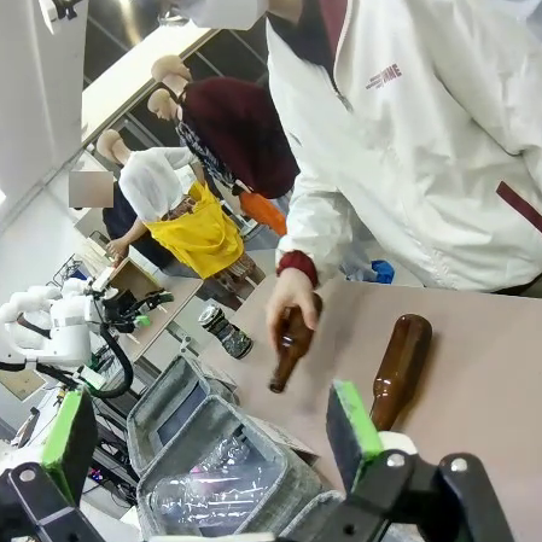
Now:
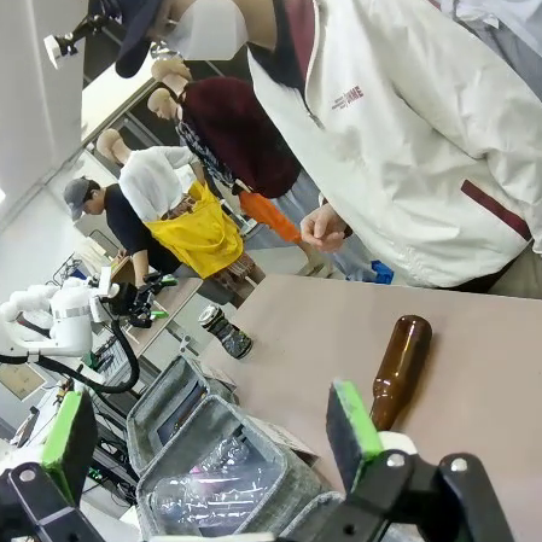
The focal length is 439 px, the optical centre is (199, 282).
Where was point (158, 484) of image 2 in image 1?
[158, 484]
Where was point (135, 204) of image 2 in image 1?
[136, 205]
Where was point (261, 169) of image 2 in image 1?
[261, 170]
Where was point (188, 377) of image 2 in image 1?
[189, 377]
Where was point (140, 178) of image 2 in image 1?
[140, 178]
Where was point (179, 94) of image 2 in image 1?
[179, 95]
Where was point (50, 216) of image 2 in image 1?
[50, 217]
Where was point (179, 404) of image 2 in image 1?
[179, 405]
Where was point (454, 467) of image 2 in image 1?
on the gripper
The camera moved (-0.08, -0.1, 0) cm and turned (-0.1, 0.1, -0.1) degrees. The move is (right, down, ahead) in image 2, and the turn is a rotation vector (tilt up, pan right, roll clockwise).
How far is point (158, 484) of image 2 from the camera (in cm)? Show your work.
In image 1: (158, 484)
Lens distortion: too large to triangulate
Estimated depth ≈ 67.8 cm
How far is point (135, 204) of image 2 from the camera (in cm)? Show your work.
In image 1: (136, 205)
Lens distortion: small
Corrected for the turn = (136, 205) rotated by (0.1, -0.1, 0.1) degrees = (135, 204)
Disparity in x = 135 - 135 = 0 px, too small to triangulate
Estimated depth ≈ 240.1 cm
